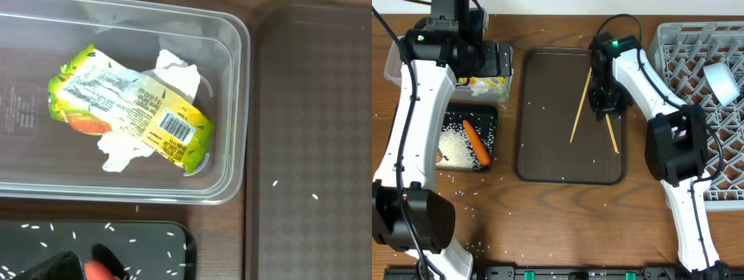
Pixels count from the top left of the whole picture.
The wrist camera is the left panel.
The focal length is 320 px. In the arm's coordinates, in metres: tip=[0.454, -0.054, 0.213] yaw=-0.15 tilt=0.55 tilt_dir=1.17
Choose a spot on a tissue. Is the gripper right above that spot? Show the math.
Tissue: pixel (175, 72)
Going straight down, the gripper lands at: (198, 204)
Gap right in the picture ≈ -0.024 m
Gap up in the picture ≈ 0.119 m
Picture right, in the arm's axes = (cos(yaw), sin(yaw)) = (cos(-0.15), sin(-0.15)) = (0.989, -0.149)
Picture up, in the arm's axes = (-sin(yaw), cos(yaw)) = (0.149, 0.989)
Move = gap right * picture right + gap up * picture up = -0.024 * (0.989, -0.149) + 0.119 * (0.149, 0.989) = (-0.006, 0.121) m
New position = tip + move = (0.454, -0.054) + (-0.006, 0.121) = (0.448, 0.067) m
Length of the move = sqrt((-0.006)^2 + 0.121^2) = 0.121 m
Lined up (within 0.02 m)? 0.121 >= 0.02, so no
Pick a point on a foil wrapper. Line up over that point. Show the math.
Foil wrapper: pixel (129, 111)
Going straight down, the gripper lands at: (198, 204)
Gap right in the picture ≈ -0.059 m
Gap up in the picture ≈ 0.079 m
Picture right, in the arm's axes = (cos(yaw), sin(yaw)) = (cos(-0.15), sin(-0.15)) = (0.989, -0.149)
Picture up, in the arm's axes = (-sin(yaw), cos(yaw)) = (0.149, 0.989)
Move = gap right * picture right + gap up * picture up = -0.059 * (0.989, -0.149) + 0.079 * (0.149, 0.989) = (-0.047, 0.087) m
New position = tip + move = (0.454, -0.054) + (-0.047, 0.087) = (0.407, 0.033) m
Length of the move = sqrt((-0.047)^2 + 0.087^2) = 0.099 m
Lined up before moving (within 0.02 m)? 0.099 >= 0.02, so no
